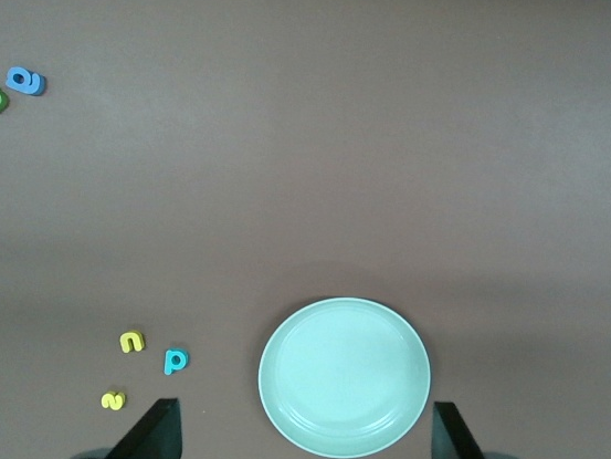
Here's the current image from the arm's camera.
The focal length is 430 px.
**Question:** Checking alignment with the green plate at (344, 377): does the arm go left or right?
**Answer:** Looks like right.

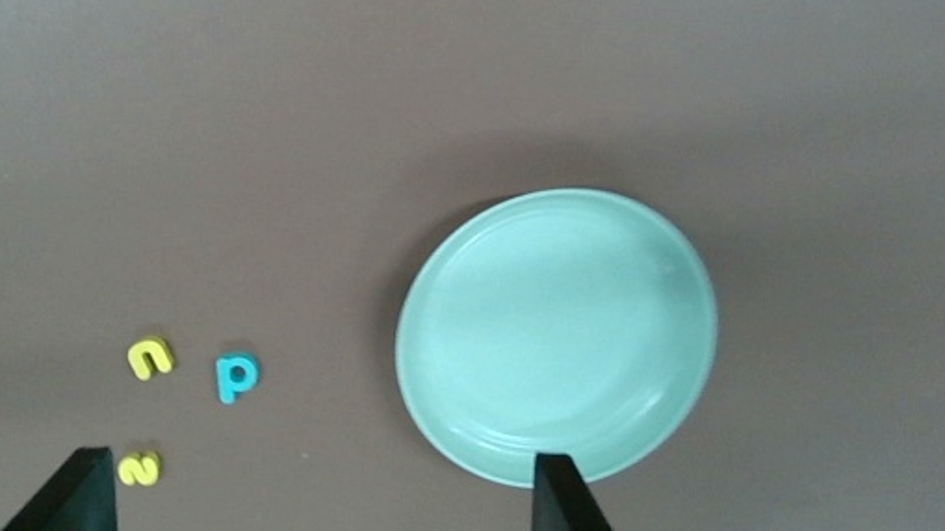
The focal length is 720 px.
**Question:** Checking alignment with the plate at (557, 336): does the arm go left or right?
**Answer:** Looks like right.

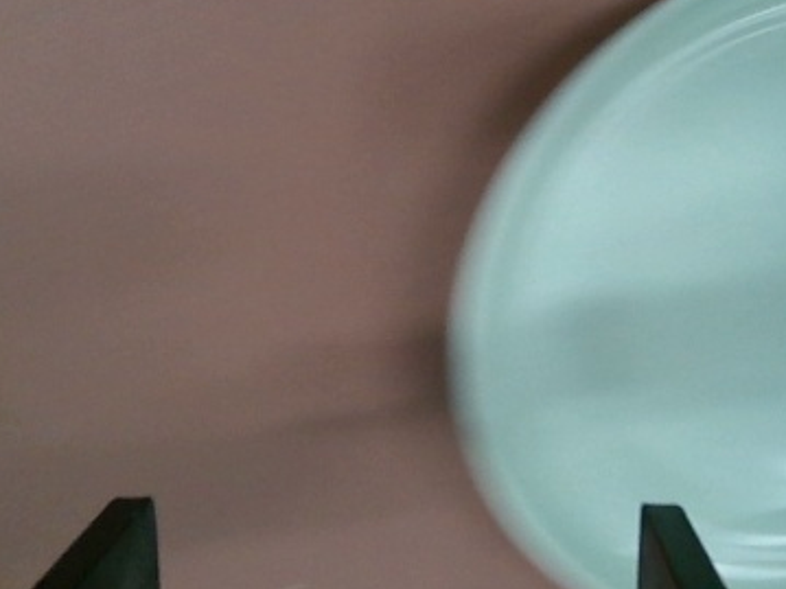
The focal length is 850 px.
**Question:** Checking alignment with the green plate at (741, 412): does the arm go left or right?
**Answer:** Looks like right.

